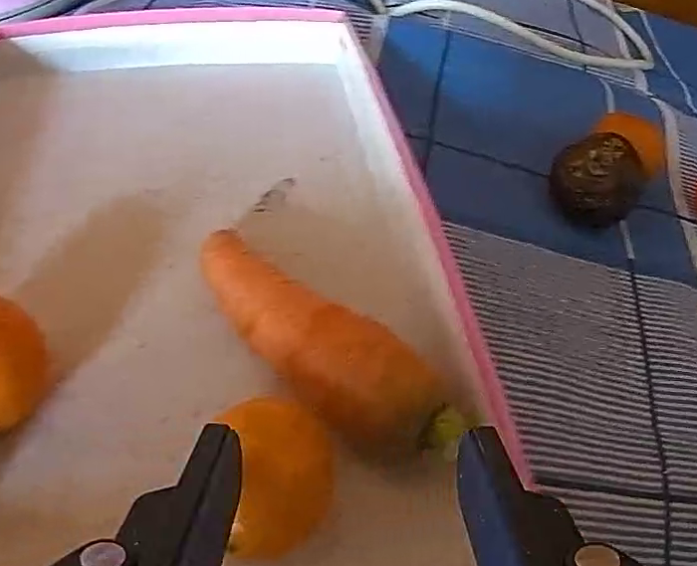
1. Next: the surface at column 280, row 480 or the tray at column 430, row 224, which is closer to the camera?
surface at column 280, row 480
2. Any idea how far the surface at column 485, row 401 is from the tray at column 430, row 224? [inches] Number only.
2.4
3. Identify the one closer to the camera: the surface at column 115, row 336 or the surface at column 470, row 218.
surface at column 115, row 336
4. Tell me how far into the scene the surface at column 534, row 153 sits, measured from the camera. [inches] Number only.
11.0
5. Camera distance of the surface at column 202, row 103? [inches] Number only.
10.3
6. Given the surface at column 588, row 67 and the surface at column 485, row 401, return the one farther from the camera.
surface at column 588, row 67
7. how far away is the surface at column 588, row 67 from the surface at column 534, row 153
[inches] Number only.
4.0
